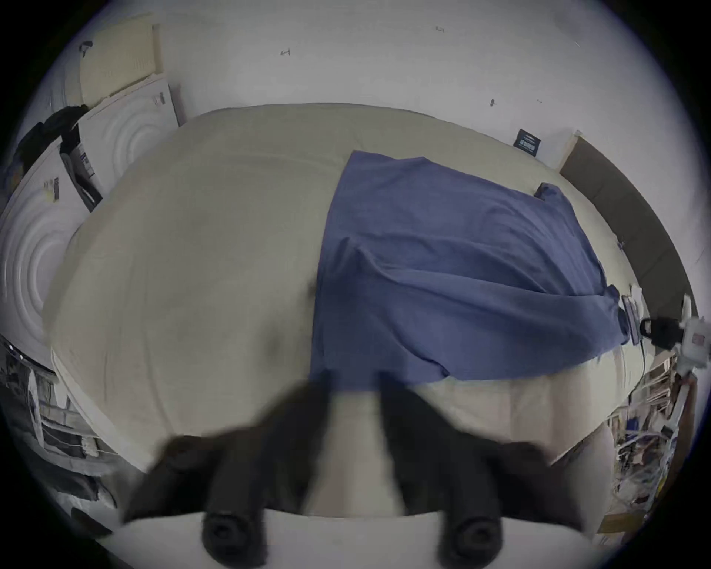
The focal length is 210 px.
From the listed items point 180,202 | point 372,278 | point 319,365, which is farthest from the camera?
point 180,202

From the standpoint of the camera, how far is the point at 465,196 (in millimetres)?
301

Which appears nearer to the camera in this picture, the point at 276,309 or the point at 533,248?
the point at 276,309

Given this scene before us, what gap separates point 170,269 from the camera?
194 millimetres

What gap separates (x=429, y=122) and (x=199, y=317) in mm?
921

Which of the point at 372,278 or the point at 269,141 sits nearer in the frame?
the point at 372,278

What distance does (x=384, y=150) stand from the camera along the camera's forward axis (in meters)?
0.375

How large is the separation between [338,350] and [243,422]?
10.6 cm

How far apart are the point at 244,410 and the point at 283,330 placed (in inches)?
3.16

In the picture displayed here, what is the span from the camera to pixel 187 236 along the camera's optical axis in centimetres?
21.9

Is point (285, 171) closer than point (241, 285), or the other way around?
point (241, 285)

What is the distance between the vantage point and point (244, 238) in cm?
22.3

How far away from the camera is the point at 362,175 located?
30.0 centimetres

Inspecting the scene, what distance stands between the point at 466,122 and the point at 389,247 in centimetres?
103.0

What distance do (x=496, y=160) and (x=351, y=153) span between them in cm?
49.4

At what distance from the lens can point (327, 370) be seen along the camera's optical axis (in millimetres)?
164

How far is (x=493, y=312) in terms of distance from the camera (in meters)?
0.192

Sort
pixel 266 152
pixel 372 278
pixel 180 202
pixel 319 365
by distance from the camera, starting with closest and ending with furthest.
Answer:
1. pixel 319 365
2. pixel 372 278
3. pixel 180 202
4. pixel 266 152

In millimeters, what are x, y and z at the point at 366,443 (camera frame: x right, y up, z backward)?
(9, -127, -139)

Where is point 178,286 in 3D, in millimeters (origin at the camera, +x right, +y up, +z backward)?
(-204, -1, -185)

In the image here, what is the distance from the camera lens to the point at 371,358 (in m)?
0.167

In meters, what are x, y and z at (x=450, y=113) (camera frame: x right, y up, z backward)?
(0.447, 0.814, -0.708)

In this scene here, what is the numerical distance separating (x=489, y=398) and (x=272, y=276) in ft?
0.829
